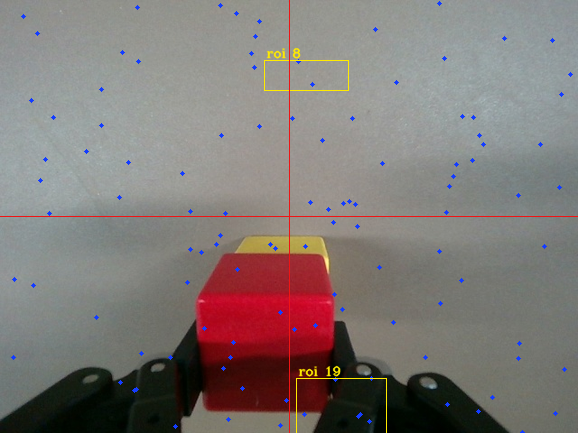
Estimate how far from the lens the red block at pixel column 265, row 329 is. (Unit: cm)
13

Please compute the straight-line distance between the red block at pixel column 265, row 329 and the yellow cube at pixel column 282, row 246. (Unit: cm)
8

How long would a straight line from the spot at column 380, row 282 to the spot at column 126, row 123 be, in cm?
19

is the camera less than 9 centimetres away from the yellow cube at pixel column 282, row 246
no

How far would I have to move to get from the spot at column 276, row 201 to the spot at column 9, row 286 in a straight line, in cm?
20

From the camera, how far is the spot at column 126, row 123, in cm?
22

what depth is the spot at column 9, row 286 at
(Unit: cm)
25

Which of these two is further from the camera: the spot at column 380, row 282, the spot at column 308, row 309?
spot at column 380, row 282

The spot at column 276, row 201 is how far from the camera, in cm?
23

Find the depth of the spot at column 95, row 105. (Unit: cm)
22

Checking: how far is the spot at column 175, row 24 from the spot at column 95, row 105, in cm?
7

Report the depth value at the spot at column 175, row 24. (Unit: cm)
21

